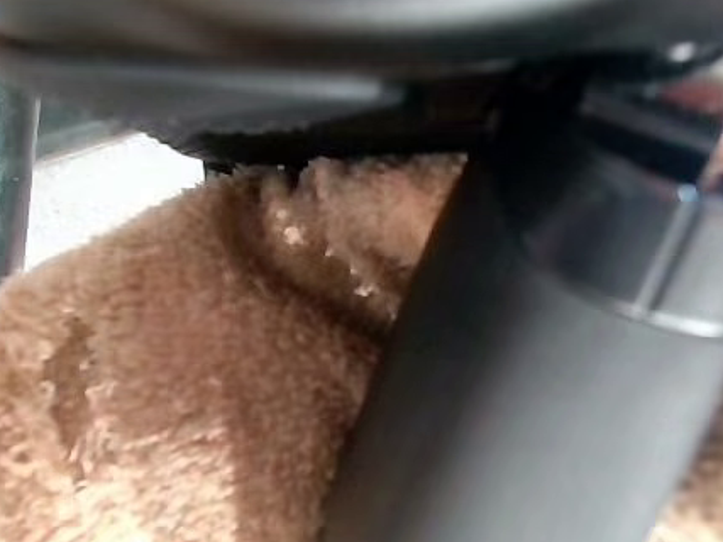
Say whether the spot at pixel [676, 405] is located less than 0.04 meters from the camera that shot this. Write 1 for yes and 0 for no.
Answer: 0
dist the spot at pixel [430, 224] to the spot at pixel [397, 508]?
Answer: About 0.040 meters
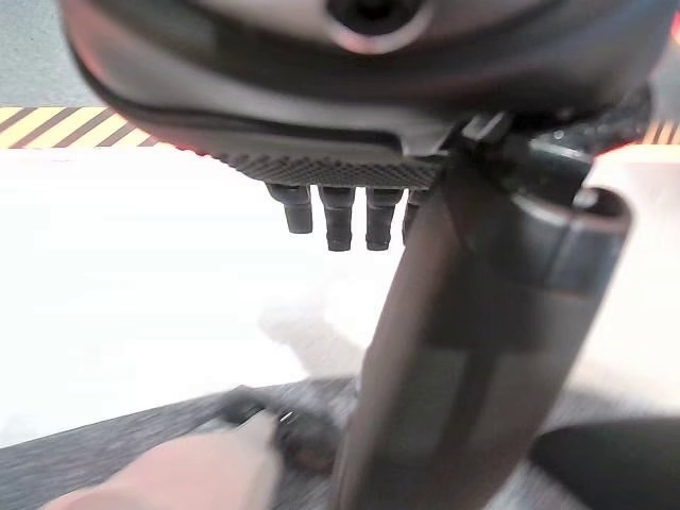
Say whether the spot at pixel [282, 124] is located less than 0.04 meters from the camera that shot this. Write 1 for yes and 0 for no.
Answer: 0
dist the spot at pixel [356, 104] to the spot at pixel [137, 121]?
Answer: About 0.044 meters
